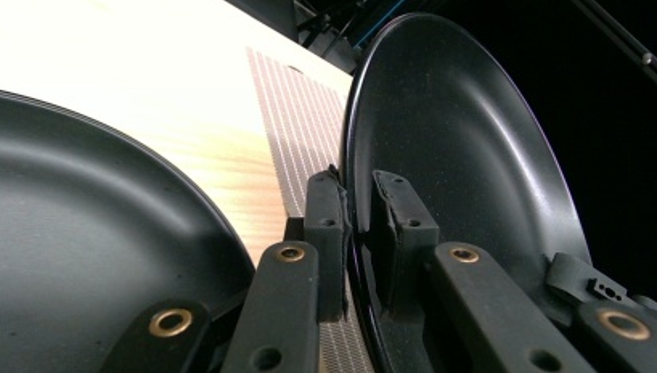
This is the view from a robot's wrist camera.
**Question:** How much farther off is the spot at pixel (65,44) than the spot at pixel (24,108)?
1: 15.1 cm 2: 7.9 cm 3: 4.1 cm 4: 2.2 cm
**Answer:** 2

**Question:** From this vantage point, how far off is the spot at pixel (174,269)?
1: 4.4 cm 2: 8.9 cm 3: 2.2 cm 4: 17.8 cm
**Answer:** 4

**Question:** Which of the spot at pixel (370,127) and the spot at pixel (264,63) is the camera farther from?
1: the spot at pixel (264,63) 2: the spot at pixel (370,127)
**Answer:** 1

